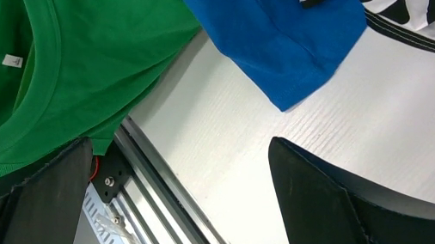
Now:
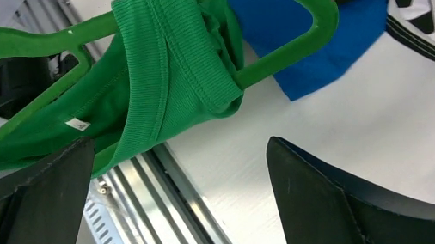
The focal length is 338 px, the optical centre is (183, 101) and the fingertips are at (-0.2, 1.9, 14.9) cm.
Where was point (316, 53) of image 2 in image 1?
[299, 57]
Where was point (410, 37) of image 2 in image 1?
[392, 29]
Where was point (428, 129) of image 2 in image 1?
[427, 124]
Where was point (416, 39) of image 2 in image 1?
[399, 29]
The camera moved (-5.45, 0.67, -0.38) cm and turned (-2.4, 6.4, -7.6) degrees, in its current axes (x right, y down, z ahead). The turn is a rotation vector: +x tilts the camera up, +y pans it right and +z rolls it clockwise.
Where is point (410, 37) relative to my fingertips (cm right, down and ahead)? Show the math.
Same point in image 1: (392, 29)
Lens distortion: small
With the camera's turn undone = (392, 29) rotated by (2.4, -6.4, 7.6) degrees = (352, 43)
Disparity in x = 352 - 410 = -58 px
Pixels from centre = 352 - 183 = 169 px
Depth = (focal length * move right - pixels from centre * move ahead) / disparity = (338 * (-5.45) - 169 * (-0.38)) / (-58) = (-1842.1 - (-64.22)) / (-58) = -1777.88 / (-58) = 30.7 cm
Right of the camera ≈ 21.0 cm
Down from the camera ≈ -5.9 cm
From the fingertips = (right, down, depth) - fingertips = (21.0, -5.9, 30.7) - (-0.2, 1.9, 14.9) = (21.2, -7.8, 15.8) cm
Would closing now pinch that exact spot? no
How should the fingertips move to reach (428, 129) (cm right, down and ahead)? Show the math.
Same point in image 1: (427, 124)
Lens distortion: small
With the camera's turn undone = (427, 124) rotated by (2.4, -6.4, 7.6) degrees = (369, 136)
Disparity in x = 369 - 428 = -59 px
Pixels from centre = 369 - 183 = 186 px
Depth = (focal length * move right - pixels from centre * move ahead) / disparity = (338 * (-5.45) - 186 * (-0.38)) / (-59) = (-1842.1 - (-70.68)) / (-59) = -1771.42 / (-59) = 30.0 cm
Right of the camera ≈ 22.1 cm
Down from the camera ≈ 2.5 cm
From the fingertips = (right, down, depth) - fingertips = (22.1, 2.5, 30.0) - (-0.2, 1.9, 14.9) = (22.3, 0.6, 15.1) cm
Would closing now pinch that exact spot? no
